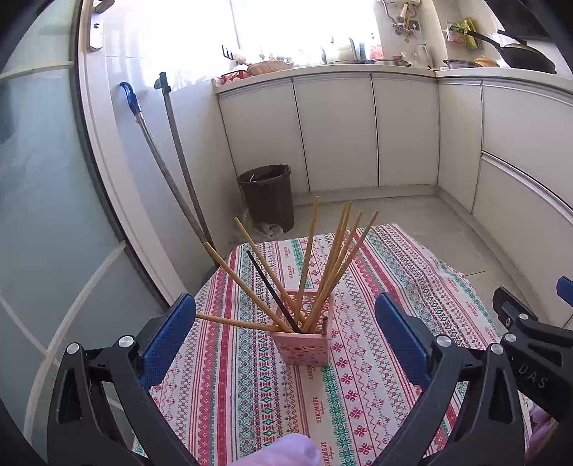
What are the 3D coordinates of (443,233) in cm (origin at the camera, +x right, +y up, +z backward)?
(74.9, 0.3, -86.5)

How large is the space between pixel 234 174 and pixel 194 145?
1.358 feet

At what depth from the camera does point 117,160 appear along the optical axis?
301mm

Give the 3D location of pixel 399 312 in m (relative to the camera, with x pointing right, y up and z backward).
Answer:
(0.050, -0.035, -0.084)

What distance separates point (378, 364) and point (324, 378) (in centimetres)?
8.3

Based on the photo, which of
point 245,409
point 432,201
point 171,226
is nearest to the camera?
point 245,409

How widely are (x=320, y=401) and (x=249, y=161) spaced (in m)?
1.153

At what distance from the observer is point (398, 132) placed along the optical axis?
983 mm

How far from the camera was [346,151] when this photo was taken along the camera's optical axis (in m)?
1.084

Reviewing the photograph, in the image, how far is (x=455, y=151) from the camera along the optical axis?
0.832 metres

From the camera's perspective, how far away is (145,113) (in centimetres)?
48.4

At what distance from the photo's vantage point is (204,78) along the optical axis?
831mm

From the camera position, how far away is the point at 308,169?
1.164 metres

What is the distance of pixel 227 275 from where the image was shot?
1.639 feet

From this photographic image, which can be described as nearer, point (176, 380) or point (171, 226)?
point (176, 380)

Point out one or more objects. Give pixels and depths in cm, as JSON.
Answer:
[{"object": "pink perforated holder", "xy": [303, 347], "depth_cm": 24.9}, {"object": "dark bin", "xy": [268, 195], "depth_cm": 96.4}, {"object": "patterned tablecloth", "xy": [250, 386], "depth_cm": 26.7}]

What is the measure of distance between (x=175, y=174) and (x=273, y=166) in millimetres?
580

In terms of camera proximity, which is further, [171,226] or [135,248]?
[171,226]
